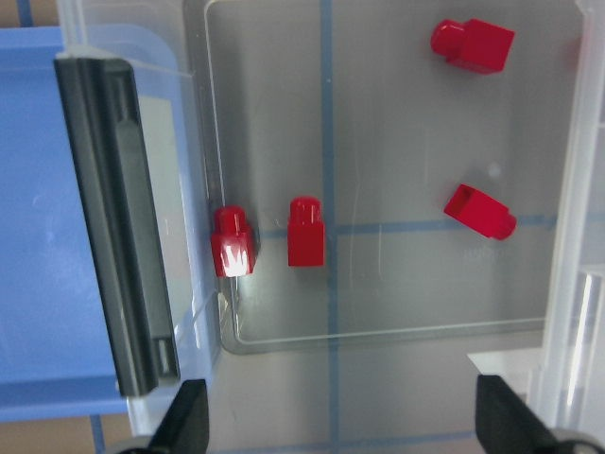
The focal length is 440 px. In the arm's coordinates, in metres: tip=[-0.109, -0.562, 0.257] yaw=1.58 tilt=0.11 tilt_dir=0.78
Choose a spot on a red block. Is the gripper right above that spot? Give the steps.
Red block: at (475, 44)
Spot straight below the gripper: (301, 250)
Offset right in the image ≈ 0.138 m
Offset up in the image ≈ 0.159 m
Image right, in the arm's axes = (cos(yaw), sin(yaw)) = (cos(1.58), sin(1.58)) = (-0.009, 1.000)
Image up, in the arm's axes = (-sin(yaw), cos(yaw)) = (-1.000, -0.009)
Move = offset right × image right + offset up × image up = 0.138 × (-0.009, 1.000) + 0.159 × (-1.000, -0.009) = (-0.160, 0.137) m
Goal = tip + move = (-0.109, -0.562) + (-0.160, 0.137) = (-0.269, -0.425) m
Length of the move = √((-0.160)² + 0.137²) = 0.211 m
Lined up (within 0.02 m)? 0.211 ≥ 0.02, so no
